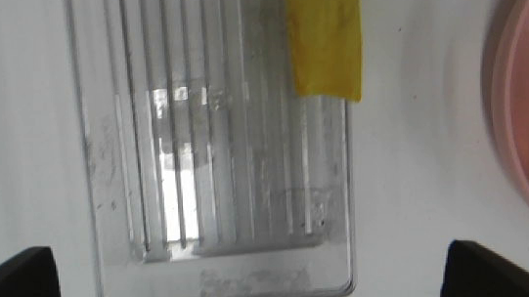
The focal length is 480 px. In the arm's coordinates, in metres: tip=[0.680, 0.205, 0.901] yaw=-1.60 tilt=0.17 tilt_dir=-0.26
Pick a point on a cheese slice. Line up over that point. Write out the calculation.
Cheese slice: at (323, 21)
Spot straight below the gripper: (234, 148)
Offset right in the image ≈ 0.044 m
Offset up in the image ≈ 0.072 m
Image right, in the arm's axes = (cos(yaw), sin(yaw)) = (cos(-1.60), sin(-1.60)) = (-0.029, -1.000)
Image up, in the arm's axes = (-sin(yaw), cos(yaw)) = (1.000, -0.029)
Move = offset right × image right + offset up × image up = 0.044 × (-0.029, -1.000) + 0.072 × (1.000, -0.029) = (0.071, -0.046) m
Target = tip + move = (0.680, 0.205) + (0.071, -0.046) = (0.751, 0.159) m
Distance to move = √(0.071² + (-0.046)²) = 0.085 m
Lined up before the move (within 0.02 m)? 0.085 ≥ 0.02, so no
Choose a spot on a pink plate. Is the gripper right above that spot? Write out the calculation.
Pink plate: at (526, 85)
Spot straight below the gripper: (234, 148)
Offset right in the image ≈ 0.169 m
Offset up in the image ≈ 0.040 m
Image right, in the arm's axes = (cos(yaw), sin(yaw)) = (cos(-1.60), sin(-1.60)) = (-0.029, -1.000)
Image up, in the arm's axes = (-sin(yaw), cos(yaw)) = (1.000, -0.029)
Move = offset right × image right + offset up × image up = 0.169 × (-0.029, -1.000) + 0.040 × (1.000, -0.029) = (0.035, -0.170) m
Target = tip + move = (0.680, 0.205) + (0.035, -0.170) = (0.715, 0.035) m
Distance to move = √(0.035² + (-0.170)²) = 0.174 m
Lined up (within 0.02 m)? 0.174 ≥ 0.02, so no
